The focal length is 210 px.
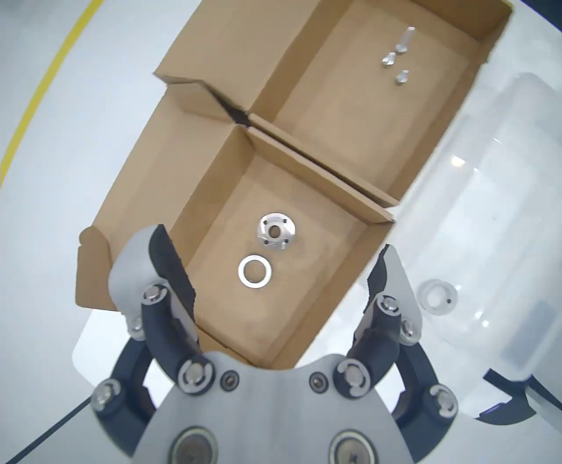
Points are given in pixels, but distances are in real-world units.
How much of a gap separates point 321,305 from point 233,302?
13.7 centimetres

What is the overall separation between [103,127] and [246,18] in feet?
4.143

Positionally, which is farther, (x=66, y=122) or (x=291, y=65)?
(x=66, y=122)

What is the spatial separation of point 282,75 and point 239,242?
23.9cm

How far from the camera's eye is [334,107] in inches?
12.04

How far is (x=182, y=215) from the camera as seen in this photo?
27.8 centimetres

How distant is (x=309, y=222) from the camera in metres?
0.314

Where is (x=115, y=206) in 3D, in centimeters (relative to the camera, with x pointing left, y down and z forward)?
(33.0, -6.0, 42.4)

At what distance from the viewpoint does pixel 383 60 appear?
0.950 ft

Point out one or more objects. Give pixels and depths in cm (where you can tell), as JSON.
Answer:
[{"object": "white ring", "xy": [437, 298]}, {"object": "metal flange", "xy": [277, 230], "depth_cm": 32.0}, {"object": "flat metal washer", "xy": [254, 272], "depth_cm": 32.7}]

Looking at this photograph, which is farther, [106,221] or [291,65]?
[106,221]

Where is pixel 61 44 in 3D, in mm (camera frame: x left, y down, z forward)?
(1318, -1181, 1110)

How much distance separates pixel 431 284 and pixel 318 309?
167 millimetres

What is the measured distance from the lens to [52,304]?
1192mm

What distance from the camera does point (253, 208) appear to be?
32.5 cm

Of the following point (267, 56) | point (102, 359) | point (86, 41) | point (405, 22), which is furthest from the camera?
point (86, 41)

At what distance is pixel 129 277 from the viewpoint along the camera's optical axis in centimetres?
8.6

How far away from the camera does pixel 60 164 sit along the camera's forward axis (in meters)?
1.141
